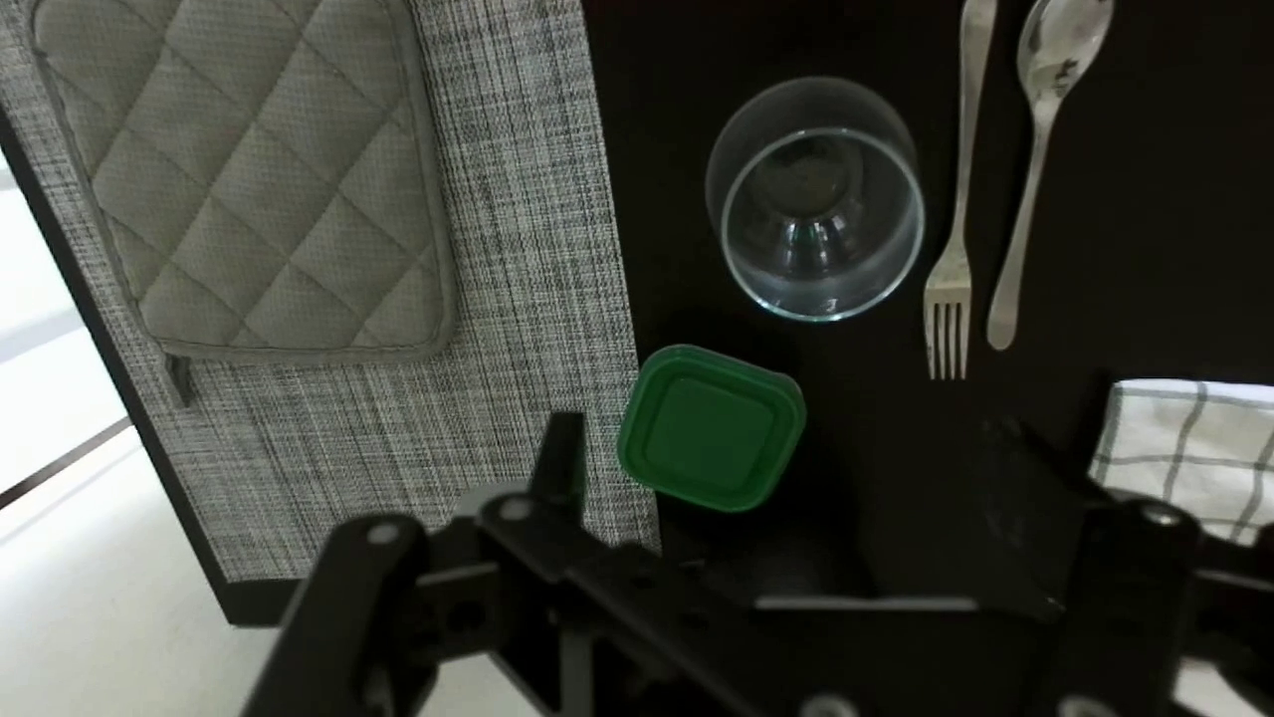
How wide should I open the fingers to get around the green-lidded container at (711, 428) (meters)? 0.091
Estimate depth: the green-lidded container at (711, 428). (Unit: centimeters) 38.9
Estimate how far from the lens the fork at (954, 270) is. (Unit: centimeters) 36.5
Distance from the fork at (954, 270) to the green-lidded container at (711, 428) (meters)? 0.146
